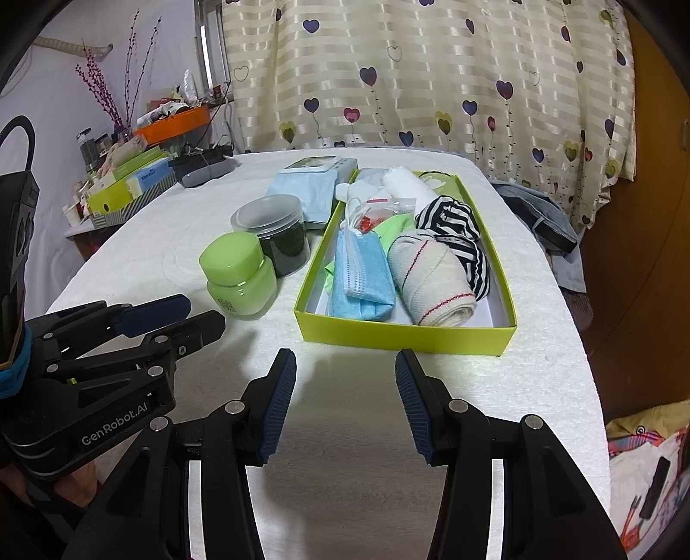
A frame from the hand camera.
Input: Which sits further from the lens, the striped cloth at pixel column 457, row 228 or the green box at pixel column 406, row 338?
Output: striped cloth
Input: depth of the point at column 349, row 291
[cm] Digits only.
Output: 17.3
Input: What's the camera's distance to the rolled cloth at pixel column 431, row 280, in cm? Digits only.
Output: 16.4
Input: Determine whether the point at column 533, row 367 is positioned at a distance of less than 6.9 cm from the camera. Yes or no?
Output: No
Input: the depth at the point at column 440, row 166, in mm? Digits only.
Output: 462
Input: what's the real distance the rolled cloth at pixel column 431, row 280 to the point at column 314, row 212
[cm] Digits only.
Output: 15.7
